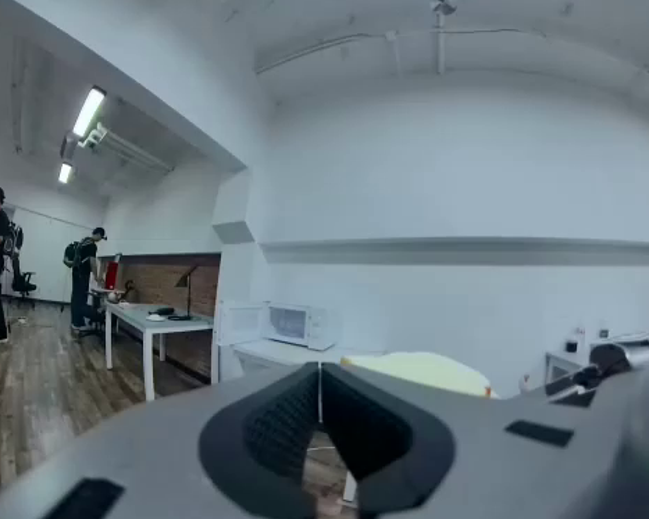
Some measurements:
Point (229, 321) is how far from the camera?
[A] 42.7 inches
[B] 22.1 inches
A

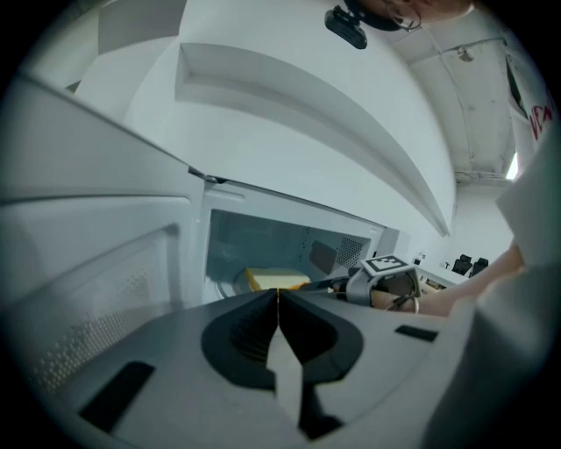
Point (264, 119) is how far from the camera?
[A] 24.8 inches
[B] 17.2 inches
B

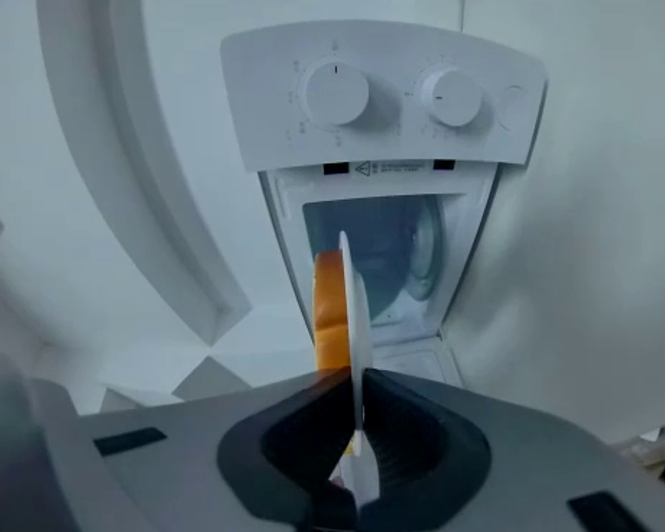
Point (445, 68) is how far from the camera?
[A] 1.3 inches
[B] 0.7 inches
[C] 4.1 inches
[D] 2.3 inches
C

